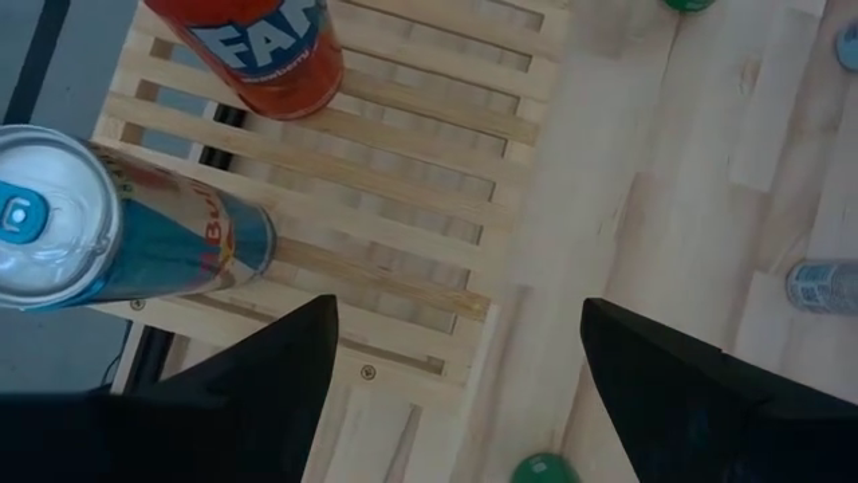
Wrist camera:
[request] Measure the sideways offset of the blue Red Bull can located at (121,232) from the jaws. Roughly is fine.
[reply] Left: 97 mm
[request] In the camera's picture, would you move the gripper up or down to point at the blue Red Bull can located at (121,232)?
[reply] Up
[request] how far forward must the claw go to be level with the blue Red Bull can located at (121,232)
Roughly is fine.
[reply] 18 mm
